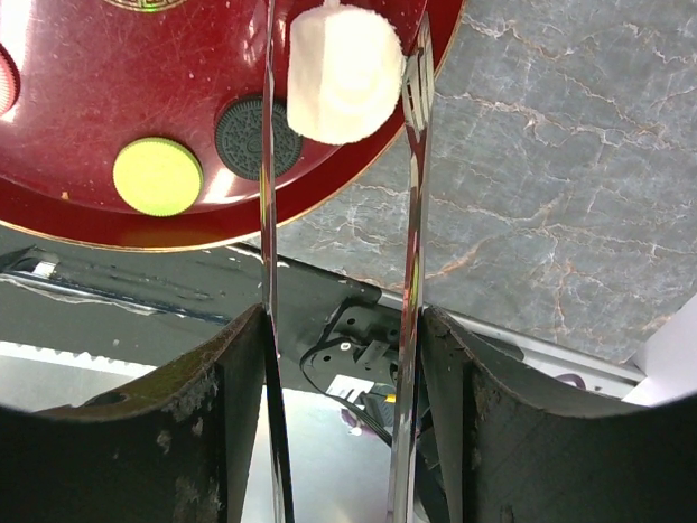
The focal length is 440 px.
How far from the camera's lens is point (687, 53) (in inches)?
11.31

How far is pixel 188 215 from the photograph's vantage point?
0.840 ft

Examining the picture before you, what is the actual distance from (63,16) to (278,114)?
0.335 feet

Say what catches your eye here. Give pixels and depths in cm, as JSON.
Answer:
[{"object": "white round pastry", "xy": [343, 66], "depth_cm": 19.6}, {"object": "dark cookie", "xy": [257, 136], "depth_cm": 23.3}]

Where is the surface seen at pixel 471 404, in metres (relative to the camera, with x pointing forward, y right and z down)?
(0.091, 0.026, 0.030)

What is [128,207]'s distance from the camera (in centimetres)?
24.7

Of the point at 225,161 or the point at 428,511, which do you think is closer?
the point at 225,161

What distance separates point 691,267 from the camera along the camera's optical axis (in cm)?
41.7

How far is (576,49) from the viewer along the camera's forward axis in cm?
26.7

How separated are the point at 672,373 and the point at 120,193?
57.4 centimetres

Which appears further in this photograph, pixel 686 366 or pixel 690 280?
pixel 686 366

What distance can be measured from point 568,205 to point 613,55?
106 millimetres

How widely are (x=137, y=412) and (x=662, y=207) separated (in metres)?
0.425

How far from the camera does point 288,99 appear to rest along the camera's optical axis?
22.4 centimetres

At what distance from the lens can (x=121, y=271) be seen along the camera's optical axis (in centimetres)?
27.3

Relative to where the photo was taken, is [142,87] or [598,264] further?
[598,264]

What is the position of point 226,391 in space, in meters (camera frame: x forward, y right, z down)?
(0.097, -0.027, 0.029)

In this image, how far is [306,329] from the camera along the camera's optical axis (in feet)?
1.105
